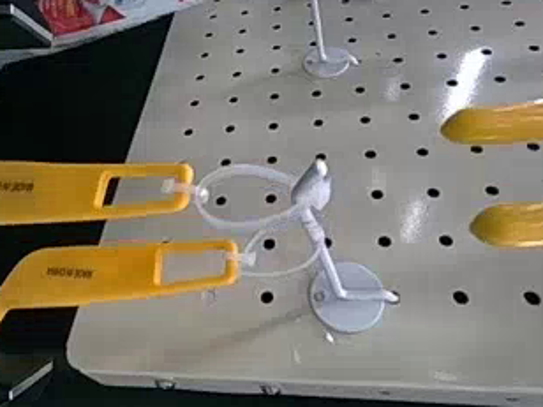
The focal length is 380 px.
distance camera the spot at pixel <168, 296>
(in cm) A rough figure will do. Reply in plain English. The depth of the spot at pixel <168, 296> is 19 cm.
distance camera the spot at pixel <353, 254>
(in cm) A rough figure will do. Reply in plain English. The depth of the spot at pixel <353, 254> is 20 cm.
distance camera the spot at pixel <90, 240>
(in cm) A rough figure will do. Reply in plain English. The depth of the spot at pixel <90, 240> is 25 cm.
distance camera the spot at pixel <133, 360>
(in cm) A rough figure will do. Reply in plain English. The depth of the spot at pixel <133, 360> is 18 cm.
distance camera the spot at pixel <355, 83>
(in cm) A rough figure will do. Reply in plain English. The depth of the spot at pixel <355, 83> is 27 cm.
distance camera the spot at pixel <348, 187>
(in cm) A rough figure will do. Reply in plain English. The depth of the spot at pixel <348, 187> is 22 cm.
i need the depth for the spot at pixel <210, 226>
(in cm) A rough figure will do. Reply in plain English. The distance from the camera to the spot at pixel <210, 226> comes out to 21 cm.
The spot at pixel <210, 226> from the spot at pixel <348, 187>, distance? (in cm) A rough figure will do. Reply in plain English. Between the spot at pixel <210, 226> and the spot at pixel <348, 187>, the distance is 8 cm.
